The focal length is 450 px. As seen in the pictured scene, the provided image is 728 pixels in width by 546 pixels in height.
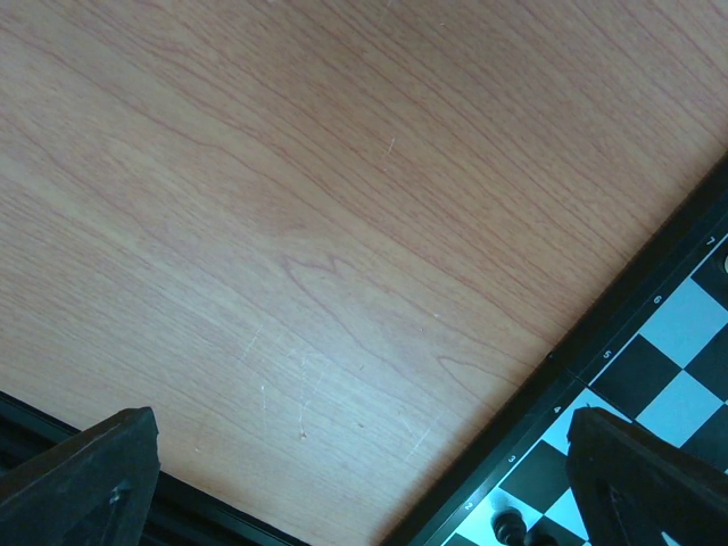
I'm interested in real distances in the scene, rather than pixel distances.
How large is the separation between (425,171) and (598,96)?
0.078 m

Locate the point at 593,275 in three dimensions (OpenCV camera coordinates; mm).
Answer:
(108, 0, 204)

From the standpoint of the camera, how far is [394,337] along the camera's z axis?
7.99 inches

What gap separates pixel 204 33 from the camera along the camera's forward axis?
0.163 m

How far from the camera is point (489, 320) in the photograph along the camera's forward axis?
20.5 centimetres

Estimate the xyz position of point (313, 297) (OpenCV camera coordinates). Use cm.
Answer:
(-2.0, 1.0, 19.4)

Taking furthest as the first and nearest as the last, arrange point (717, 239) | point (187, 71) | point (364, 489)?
point (364, 489) > point (717, 239) > point (187, 71)

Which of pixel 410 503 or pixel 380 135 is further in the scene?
pixel 410 503

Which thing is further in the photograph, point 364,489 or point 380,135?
point 364,489

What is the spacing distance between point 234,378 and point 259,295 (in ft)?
0.136

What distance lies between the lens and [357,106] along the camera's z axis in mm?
175

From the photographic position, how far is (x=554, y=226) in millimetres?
196

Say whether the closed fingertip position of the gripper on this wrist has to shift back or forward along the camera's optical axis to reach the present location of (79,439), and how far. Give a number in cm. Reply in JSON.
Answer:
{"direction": "back", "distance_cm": 1.9}

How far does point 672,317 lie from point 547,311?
0.173 feet

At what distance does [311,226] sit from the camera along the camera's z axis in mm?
186

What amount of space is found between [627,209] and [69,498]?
0.218 meters

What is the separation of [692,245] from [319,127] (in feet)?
0.540

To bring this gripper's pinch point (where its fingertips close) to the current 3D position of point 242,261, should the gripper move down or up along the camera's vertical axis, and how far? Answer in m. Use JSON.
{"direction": "up", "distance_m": 0.040}

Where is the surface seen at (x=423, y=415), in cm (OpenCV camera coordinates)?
(3.1, 6.8, 21.5)

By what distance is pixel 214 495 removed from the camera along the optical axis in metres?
0.217

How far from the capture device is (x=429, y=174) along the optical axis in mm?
185

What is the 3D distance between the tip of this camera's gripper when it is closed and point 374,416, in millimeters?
123

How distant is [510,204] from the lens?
191 mm

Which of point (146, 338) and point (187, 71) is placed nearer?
point (187, 71)

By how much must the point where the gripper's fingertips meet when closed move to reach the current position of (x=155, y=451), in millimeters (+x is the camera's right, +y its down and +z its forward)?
(-45, 3, -1)

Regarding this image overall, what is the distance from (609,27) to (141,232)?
0.205 m

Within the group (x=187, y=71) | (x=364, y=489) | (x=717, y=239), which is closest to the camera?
(x=187, y=71)
